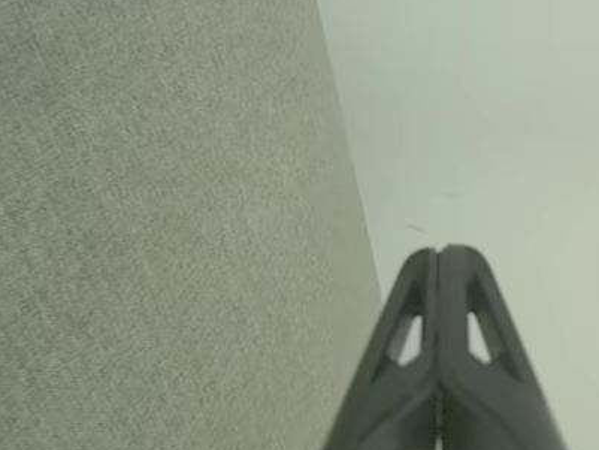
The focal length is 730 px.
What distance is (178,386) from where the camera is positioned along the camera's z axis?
263 millimetres

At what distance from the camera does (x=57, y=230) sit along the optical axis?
0.21m

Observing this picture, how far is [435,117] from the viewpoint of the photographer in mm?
521

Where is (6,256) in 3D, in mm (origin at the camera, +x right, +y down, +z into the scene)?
(-72, 8, 196)

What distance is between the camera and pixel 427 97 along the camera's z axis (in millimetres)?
518

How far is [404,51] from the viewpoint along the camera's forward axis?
51.2 centimetres

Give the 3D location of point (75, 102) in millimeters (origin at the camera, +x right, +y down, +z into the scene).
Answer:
(-64, -36, 229)

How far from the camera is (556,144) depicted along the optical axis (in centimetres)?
49.8

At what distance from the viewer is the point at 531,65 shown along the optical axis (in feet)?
1.59

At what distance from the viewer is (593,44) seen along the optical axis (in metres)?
0.47

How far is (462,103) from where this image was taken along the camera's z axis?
1.674ft

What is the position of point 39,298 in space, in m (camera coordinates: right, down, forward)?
(-0.067, 0.020, 0.205)
